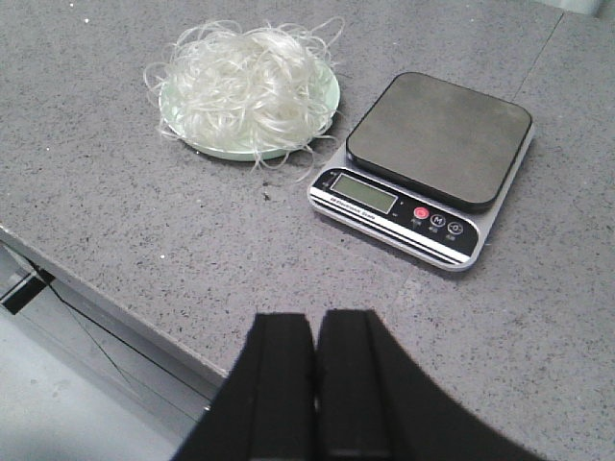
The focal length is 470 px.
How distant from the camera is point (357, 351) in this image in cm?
9.7

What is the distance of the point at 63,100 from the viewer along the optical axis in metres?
0.51

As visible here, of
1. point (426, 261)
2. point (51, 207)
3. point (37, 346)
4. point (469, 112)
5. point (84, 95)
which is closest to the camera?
point (426, 261)

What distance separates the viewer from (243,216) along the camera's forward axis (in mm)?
411

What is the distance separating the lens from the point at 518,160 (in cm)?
42.1

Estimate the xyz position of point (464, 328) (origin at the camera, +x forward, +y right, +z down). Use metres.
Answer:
(0.346, 0.117, 0.080)

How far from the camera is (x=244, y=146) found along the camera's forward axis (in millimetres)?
431

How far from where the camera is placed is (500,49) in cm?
57.5

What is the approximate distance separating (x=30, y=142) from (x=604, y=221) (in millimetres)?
535

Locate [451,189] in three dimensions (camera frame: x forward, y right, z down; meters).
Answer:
(0.384, 0.119, -0.024)

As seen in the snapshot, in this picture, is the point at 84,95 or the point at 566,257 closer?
the point at 566,257

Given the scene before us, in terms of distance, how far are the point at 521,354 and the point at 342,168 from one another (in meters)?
0.20

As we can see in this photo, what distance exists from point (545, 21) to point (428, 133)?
33.0 cm

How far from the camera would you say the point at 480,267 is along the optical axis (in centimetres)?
37.9

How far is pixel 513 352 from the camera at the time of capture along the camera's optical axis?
33.6 centimetres

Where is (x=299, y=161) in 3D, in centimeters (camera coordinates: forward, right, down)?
(45.3, -0.5, -5.5)

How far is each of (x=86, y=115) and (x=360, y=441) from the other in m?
0.50

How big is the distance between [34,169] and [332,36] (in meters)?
0.37

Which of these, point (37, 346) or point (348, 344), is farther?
point (37, 346)

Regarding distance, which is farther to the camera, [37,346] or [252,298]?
[37,346]

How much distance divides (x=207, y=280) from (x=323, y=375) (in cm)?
29.1

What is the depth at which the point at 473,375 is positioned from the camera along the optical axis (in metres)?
0.33

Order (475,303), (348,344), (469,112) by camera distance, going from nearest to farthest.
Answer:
1. (348,344)
2. (475,303)
3. (469,112)
